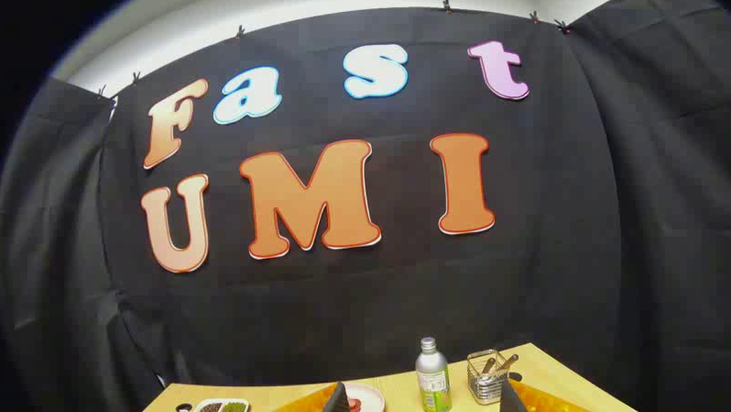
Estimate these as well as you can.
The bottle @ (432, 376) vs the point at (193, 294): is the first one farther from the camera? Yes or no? no
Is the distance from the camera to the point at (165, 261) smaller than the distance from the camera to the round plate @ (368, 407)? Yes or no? no
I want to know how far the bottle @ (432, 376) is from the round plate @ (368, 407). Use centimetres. 19.2cm
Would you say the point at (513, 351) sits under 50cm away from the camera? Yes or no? no
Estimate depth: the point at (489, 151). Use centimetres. 74.9cm
